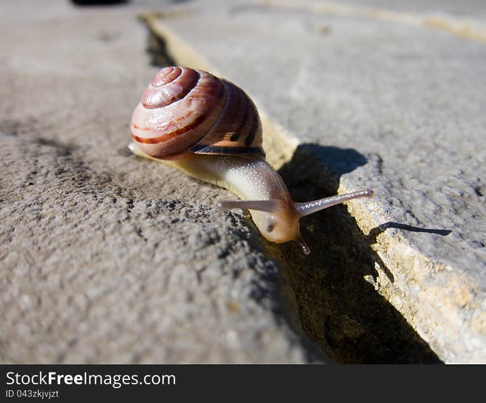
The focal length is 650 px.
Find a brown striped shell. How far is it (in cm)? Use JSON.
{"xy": [195, 116], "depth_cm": 10.2}
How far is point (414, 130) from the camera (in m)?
0.114
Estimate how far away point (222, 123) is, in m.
0.102
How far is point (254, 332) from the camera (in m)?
0.071
